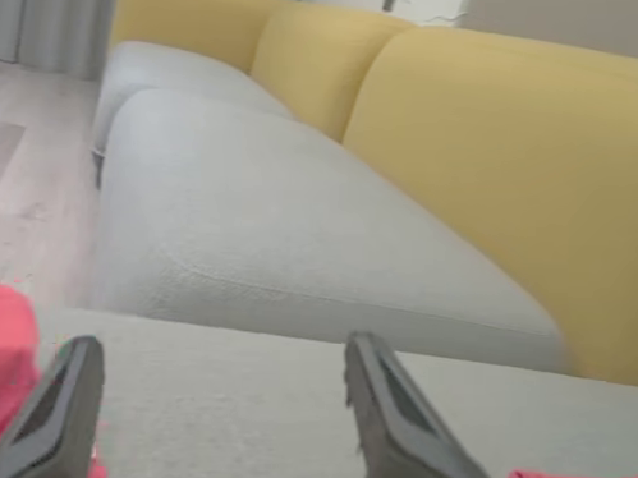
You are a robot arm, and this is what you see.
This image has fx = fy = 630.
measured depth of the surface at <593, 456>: 43.6 centimetres
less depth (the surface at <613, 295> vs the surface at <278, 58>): The surface at <613, 295>
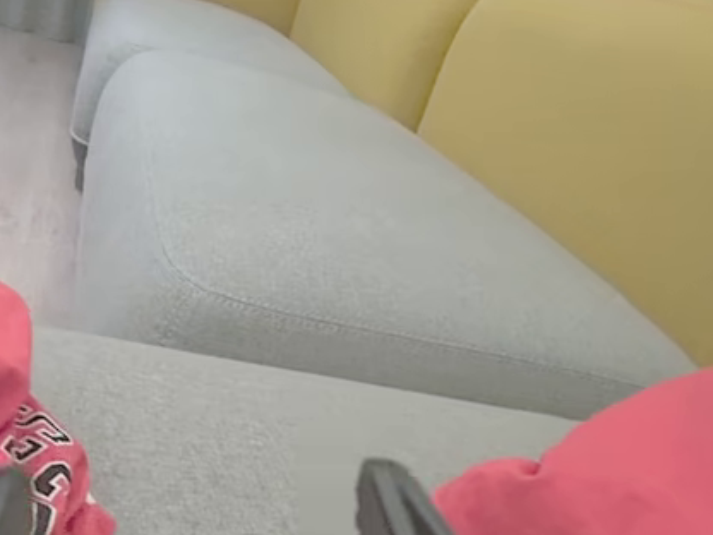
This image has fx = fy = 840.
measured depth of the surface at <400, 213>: 91.7 centimetres
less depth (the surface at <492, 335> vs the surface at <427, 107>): The surface at <492, 335>
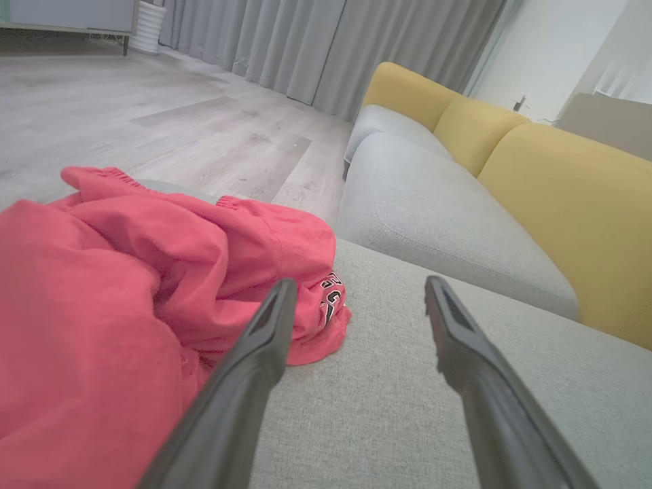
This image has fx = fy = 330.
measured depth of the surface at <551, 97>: 177.4 centimetres
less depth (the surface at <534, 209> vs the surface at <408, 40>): The surface at <534, 209>
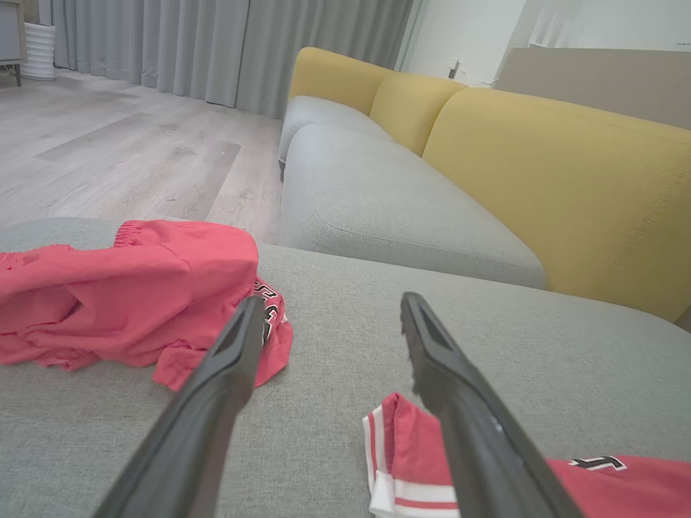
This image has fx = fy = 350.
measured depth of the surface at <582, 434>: 28.8 centimetres
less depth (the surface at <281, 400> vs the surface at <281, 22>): The surface at <281, 400>
